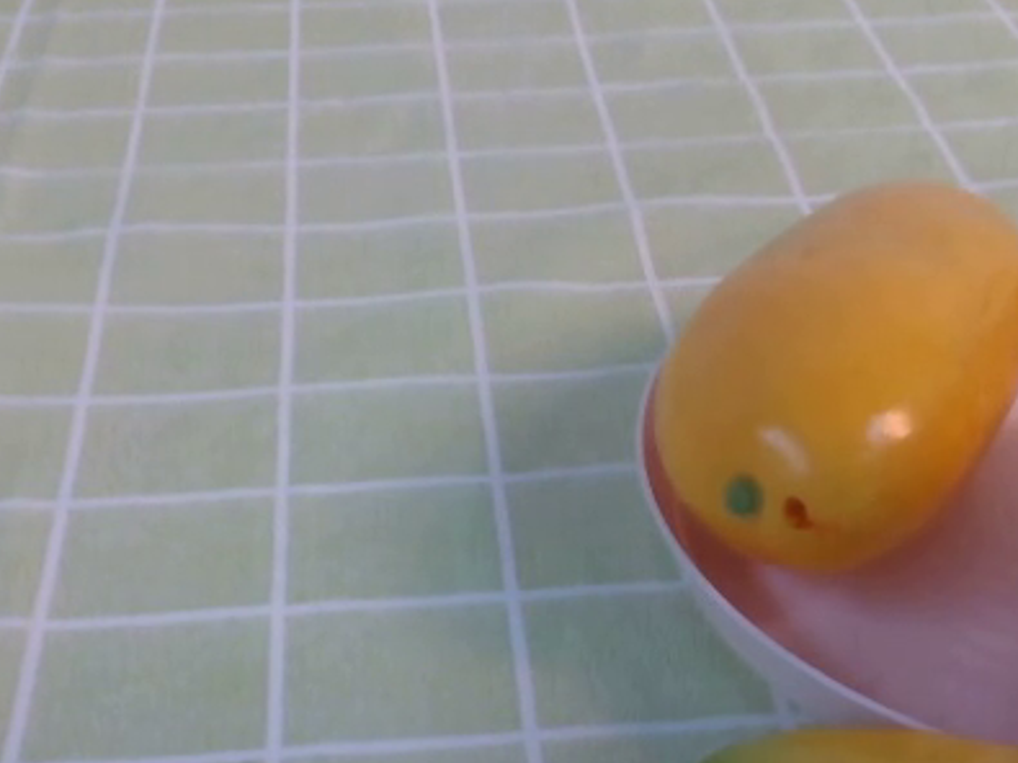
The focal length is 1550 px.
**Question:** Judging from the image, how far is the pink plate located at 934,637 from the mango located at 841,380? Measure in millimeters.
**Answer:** My estimate is 60 millimeters.

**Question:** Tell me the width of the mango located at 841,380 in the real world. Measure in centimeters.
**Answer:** About 5.8 centimeters, judging by the image.

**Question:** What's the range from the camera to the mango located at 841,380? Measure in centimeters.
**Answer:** 26.8 centimeters or so.

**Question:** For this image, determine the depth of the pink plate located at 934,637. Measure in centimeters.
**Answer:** About 29.9 centimeters.

